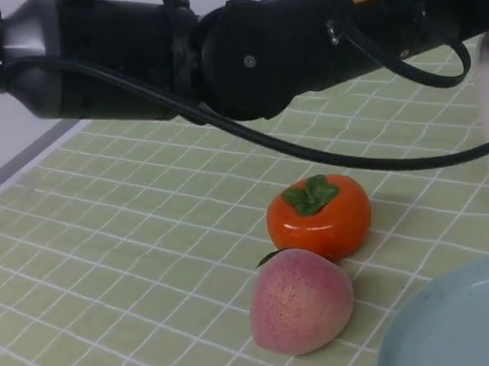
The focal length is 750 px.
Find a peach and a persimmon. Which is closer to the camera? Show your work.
Peach: at (301, 307), depth ~ 52.7 cm
Persimmon: at (320, 210), depth ~ 60.9 cm
Depths: 52.7 < 60.9
Answer: peach
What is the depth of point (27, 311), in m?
0.756
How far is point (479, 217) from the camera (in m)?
0.633
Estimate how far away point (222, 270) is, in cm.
69.8
